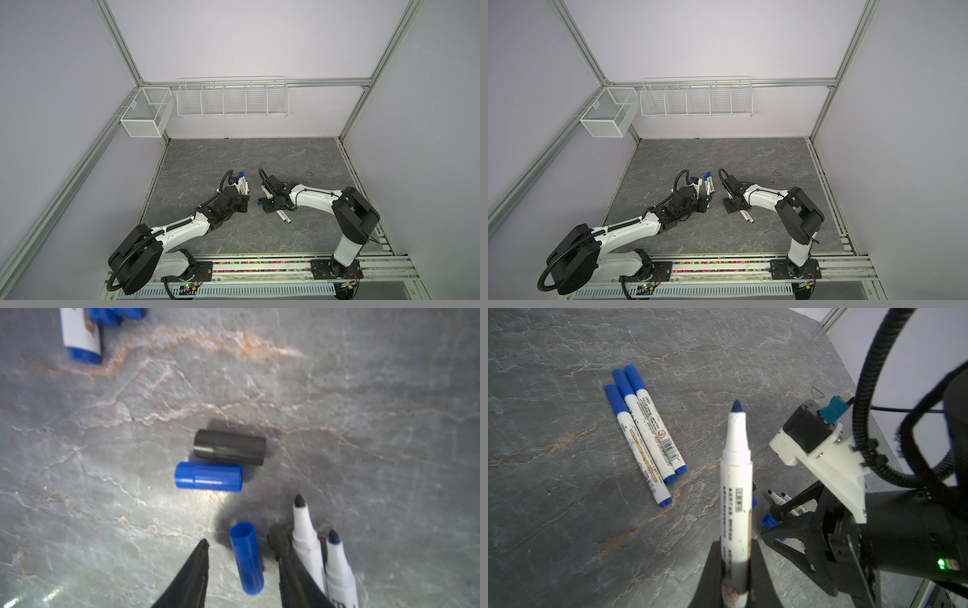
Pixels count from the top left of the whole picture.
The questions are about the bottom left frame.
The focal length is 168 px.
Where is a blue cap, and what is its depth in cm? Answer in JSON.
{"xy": [208, 476], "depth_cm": 8.4}
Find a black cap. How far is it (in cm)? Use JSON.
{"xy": [229, 447], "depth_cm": 7.9}
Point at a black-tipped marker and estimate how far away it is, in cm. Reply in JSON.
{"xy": [305, 536], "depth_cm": 8.2}
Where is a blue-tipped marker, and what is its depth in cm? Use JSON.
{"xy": [338, 568], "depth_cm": 8.1}
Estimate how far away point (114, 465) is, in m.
0.11
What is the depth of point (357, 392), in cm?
7.5
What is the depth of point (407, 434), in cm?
7.4
